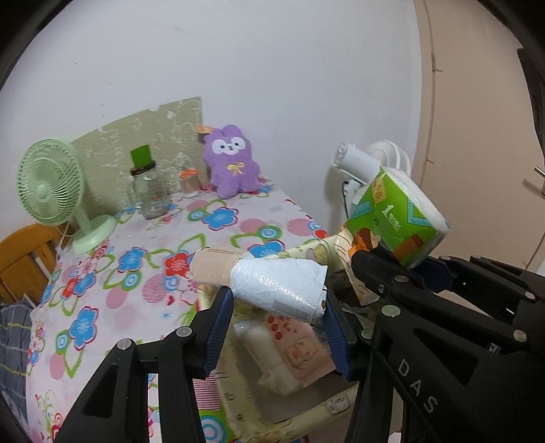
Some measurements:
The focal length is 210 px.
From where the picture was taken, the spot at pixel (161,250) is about 0.38 m away.
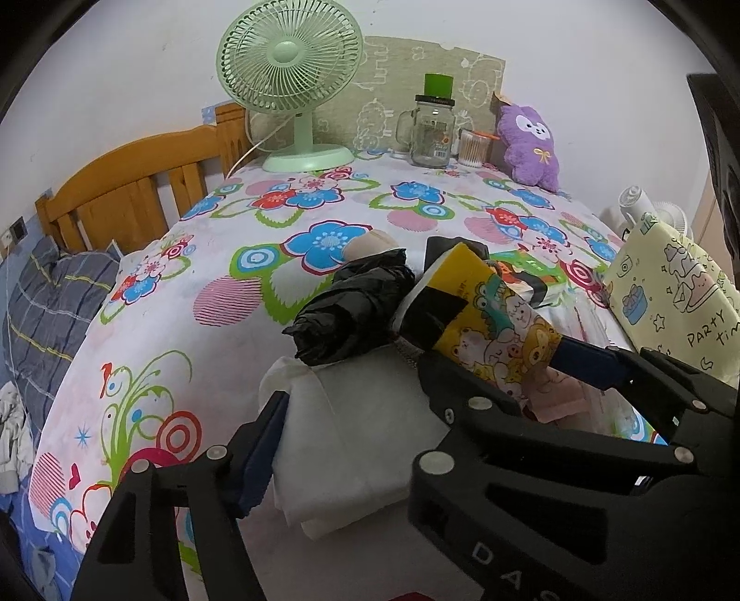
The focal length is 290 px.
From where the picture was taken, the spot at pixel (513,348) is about 0.11 m away.
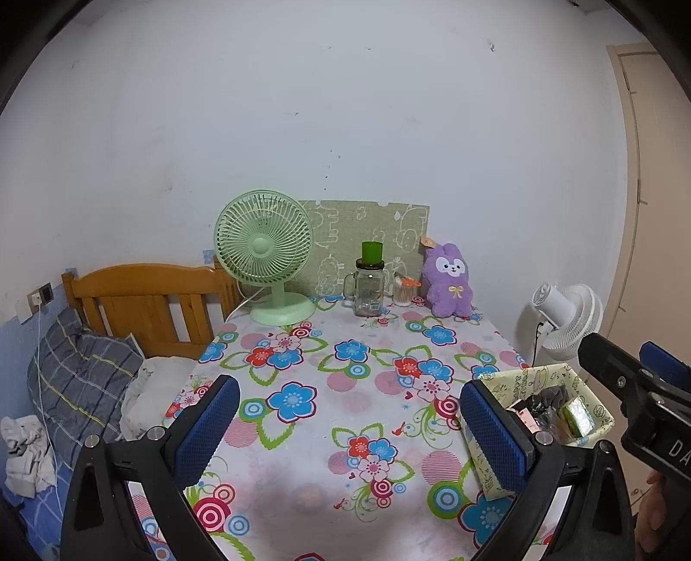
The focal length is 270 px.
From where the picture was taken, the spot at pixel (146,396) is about 0.46 m away.
